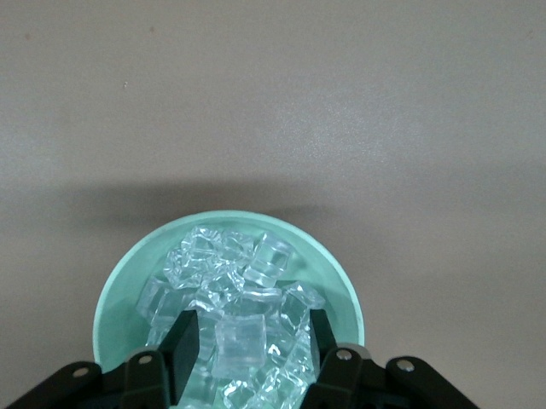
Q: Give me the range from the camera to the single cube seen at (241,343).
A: 19.4 cm
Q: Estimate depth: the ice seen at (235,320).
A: 19.4 cm
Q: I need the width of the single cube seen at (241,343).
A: 2.9 cm
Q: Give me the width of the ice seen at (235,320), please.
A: 2.9 cm
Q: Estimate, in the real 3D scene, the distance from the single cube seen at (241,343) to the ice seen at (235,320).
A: 1.4 cm
